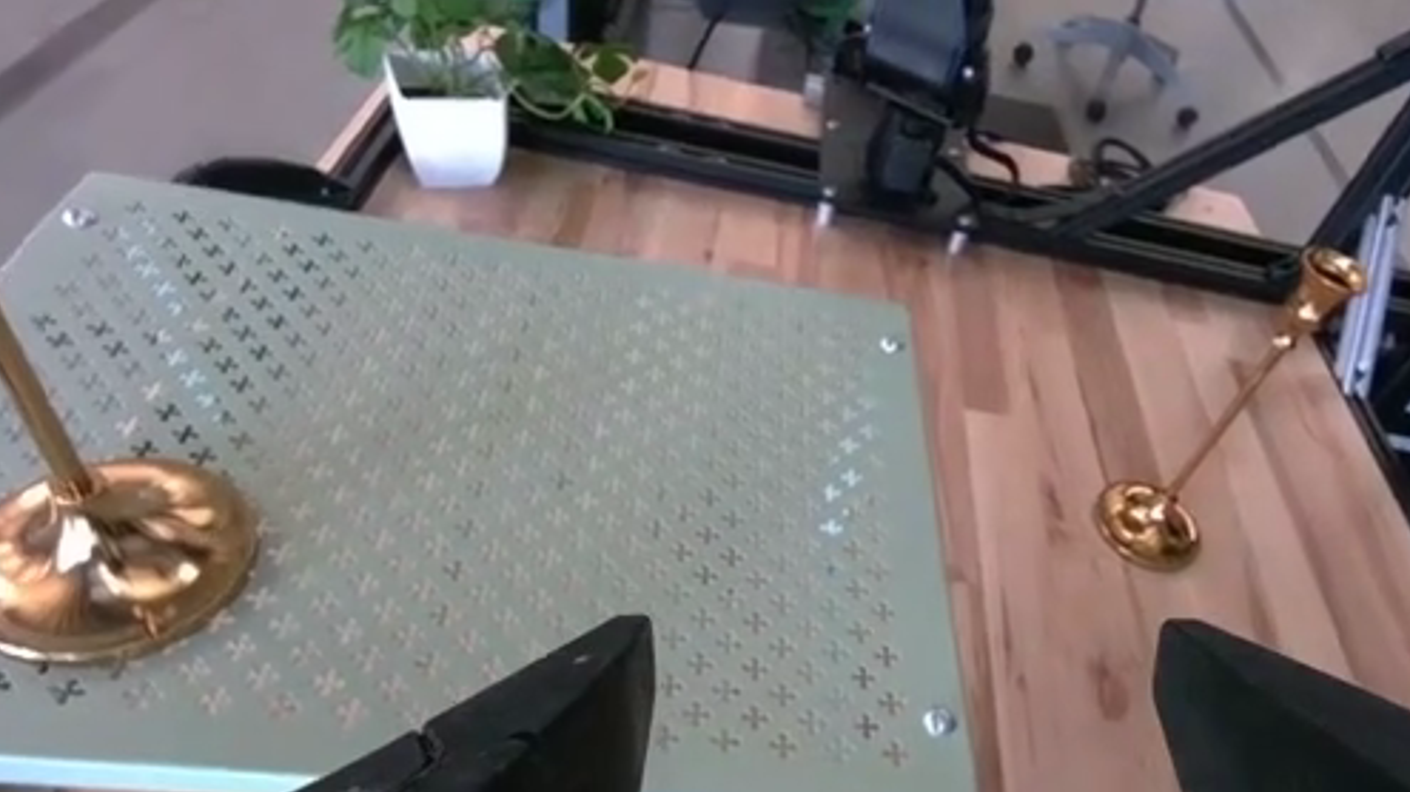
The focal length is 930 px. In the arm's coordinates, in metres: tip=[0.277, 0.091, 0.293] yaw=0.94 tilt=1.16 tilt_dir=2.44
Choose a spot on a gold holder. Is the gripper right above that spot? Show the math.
Gold holder: pixel (101, 562)
Spot straight below the gripper: below the picture
Gap right in the picture ≈ -0.177 m
Gap up in the picture ≈ 0.092 m
Picture right, in the arm's axes = (cos(yaw), sin(yaw)) = (cos(0.94), sin(0.94)) = (0.590, 0.808)
Picture up, in the arm's axes = (-sin(yaw), cos(yaw)) = (-0.808, 0.590)
Move = gap right × picture right + gap up × picture up = -0.177 × (0.590, 0.808) + 0.092 × (-0.808, 0.590) = (-0.179, -0.089) m
Goal = tip + move = (0.277, 0.091) + (-0.179, -0.089) = (0.098, 0.002) m
Length of the move = √((-0.179)² + (-0.089)²) = 0.200 m
Lined up (within 0.02 m)? 0.200 ≥ 0.02, so no
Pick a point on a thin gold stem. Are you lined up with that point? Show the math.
Thin gold stem: pixel (69, 482)
Spot straight below the gripper: below the picture
Gap right in the picture ≈ -0.185 m
Gap up in the picture ≈ 0.102 m
Picture right, in the arm's axes = (cos(yaw), sin(yaw)) = (cos(0.94), sin(0.94)) = (0.590, 0.808)
Picture up, in the arm's axes = (-sin(yaw), cos(yaw)) = (-0.808, 0.590)
Move = gap right × picture right + gap up × picture up = -0.185 × (0.590, 0.808) + 0.102 × (-0.808, 0.590) = (-0.192, -0.089) m
Goal = tip + move = (0.277, 0.091) + (-0.192, -0.089) = (0.085, 0.002) m
Length of the move = √((-0.192)² + (-0.089)²) = 0.212 m
Lined up (within 0.02 m)? 0.212 ≥ 0.02, so no
